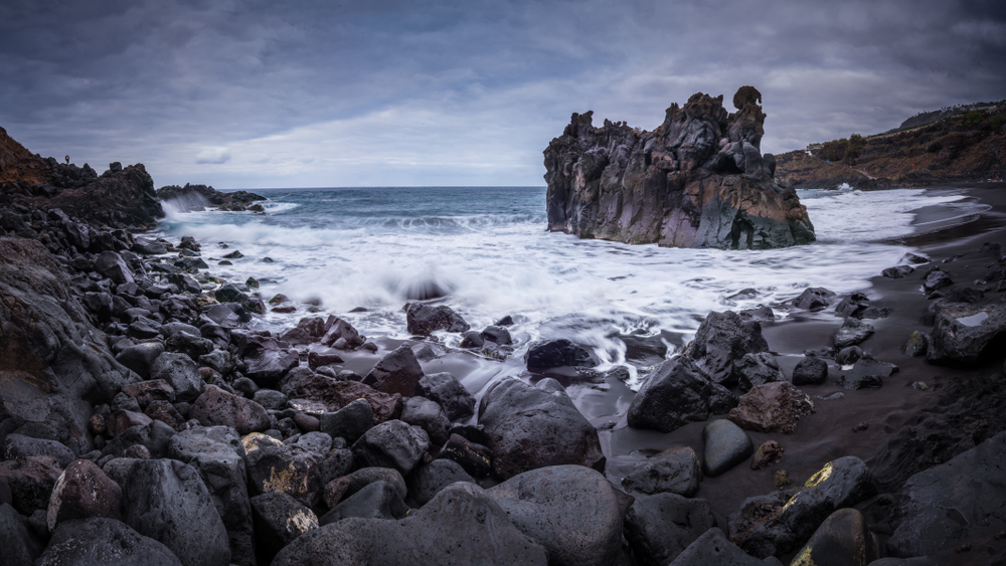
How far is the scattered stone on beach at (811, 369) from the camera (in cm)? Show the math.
Opposite edges: (792, 372), (827, 372)
Actual size ≈ 32.0 cm
Size in pixels = 827 − 792 = 35 px
Focal length ≈ 460 px
Distance = focal length × actual size ÷ size in pixels = 460 × 32.0 ÷ 35 = 420.6 cm
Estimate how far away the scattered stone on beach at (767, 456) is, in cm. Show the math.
Opposite edges: (750, 467), (784, 449)
Actual size ≈ 26.5 cm
Size in pixels = √((784 − 750)² + (467 − 449)²) = 38 px
Distance = focal length × actual size ÷ size in pixels = 460 × 26.5 ÷ 38 = 320.8 cm
